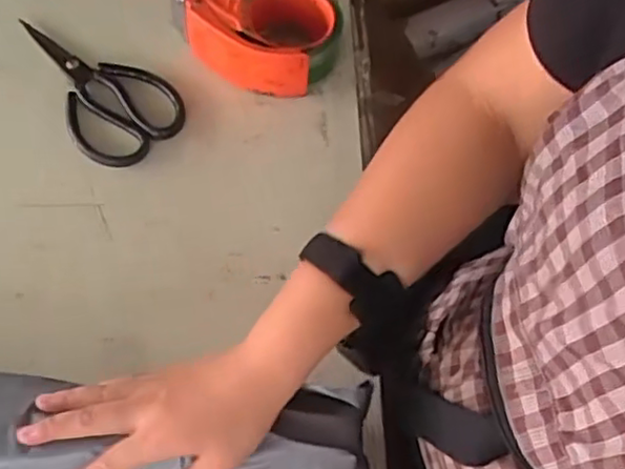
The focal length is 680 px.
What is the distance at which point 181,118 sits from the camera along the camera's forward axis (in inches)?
24.95

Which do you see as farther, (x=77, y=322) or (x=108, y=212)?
(x=108, y=212)

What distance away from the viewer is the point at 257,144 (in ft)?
2.083

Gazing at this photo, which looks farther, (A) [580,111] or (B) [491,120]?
(B) [491,120]

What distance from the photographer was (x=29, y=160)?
1.985 ft

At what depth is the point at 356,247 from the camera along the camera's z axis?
431 mm

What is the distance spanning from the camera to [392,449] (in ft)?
1.624

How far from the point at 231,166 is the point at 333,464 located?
288mm

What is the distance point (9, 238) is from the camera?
1.841ft

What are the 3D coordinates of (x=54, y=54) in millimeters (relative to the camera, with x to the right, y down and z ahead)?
(-258, -178, 666)

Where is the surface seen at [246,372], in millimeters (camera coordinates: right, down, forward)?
(-43, 88, 425)

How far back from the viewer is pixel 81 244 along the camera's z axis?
22.60 inches

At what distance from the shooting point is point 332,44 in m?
0.638

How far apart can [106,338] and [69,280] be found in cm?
6.2

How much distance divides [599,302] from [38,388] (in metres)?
0.370

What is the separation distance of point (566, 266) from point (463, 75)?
0.571 ft

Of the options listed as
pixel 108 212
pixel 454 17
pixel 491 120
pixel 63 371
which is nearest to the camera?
pixel 491 120

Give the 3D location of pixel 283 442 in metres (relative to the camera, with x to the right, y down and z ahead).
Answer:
(-0.021, 0.138, 0.446)

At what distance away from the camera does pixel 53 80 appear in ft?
2.178

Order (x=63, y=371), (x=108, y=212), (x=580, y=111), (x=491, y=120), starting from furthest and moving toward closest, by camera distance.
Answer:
(x=108, y=212) > (x=63, y=371) > (x=491, y=120) > (x=580, y=111)

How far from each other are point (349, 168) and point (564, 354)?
363 mm

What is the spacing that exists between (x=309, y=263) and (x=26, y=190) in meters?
0.298
